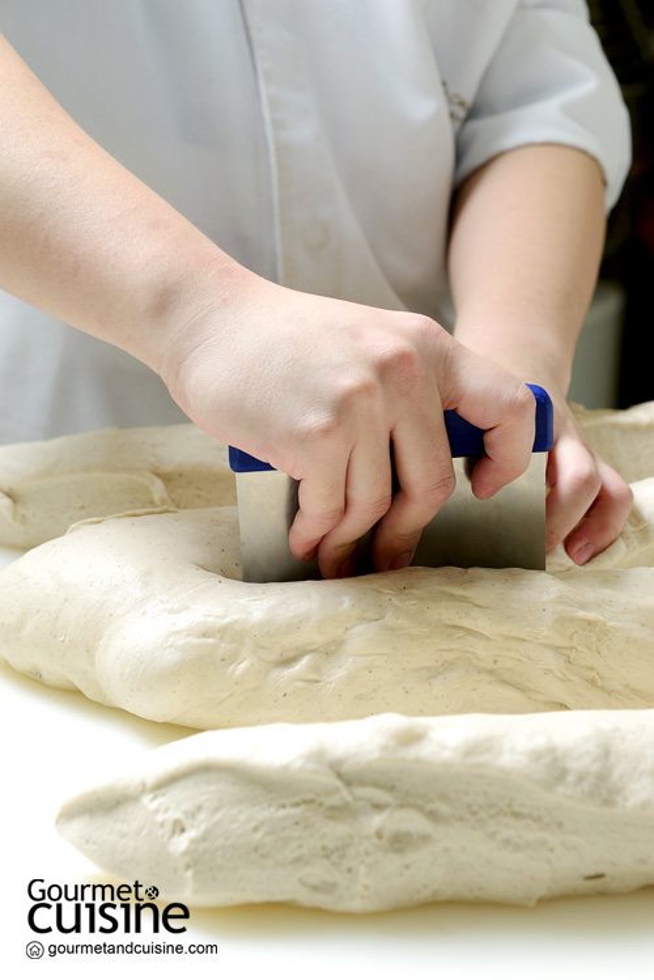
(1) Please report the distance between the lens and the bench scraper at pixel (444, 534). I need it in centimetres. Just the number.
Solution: 69.2
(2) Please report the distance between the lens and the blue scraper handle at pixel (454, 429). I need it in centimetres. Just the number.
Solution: 64.4
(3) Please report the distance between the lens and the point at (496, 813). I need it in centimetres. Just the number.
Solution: 54.8
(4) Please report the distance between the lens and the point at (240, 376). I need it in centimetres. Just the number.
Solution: 59.5
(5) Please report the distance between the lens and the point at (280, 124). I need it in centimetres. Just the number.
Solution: 85.5
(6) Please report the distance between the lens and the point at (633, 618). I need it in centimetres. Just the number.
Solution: 65.5
